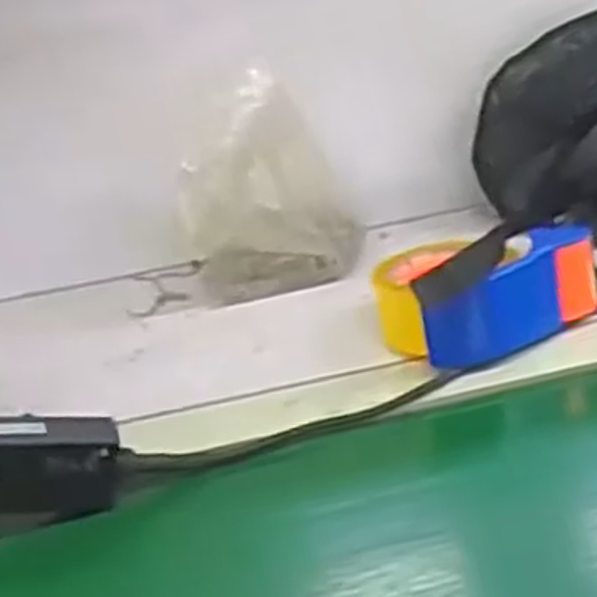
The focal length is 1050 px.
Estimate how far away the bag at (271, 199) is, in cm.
85.3
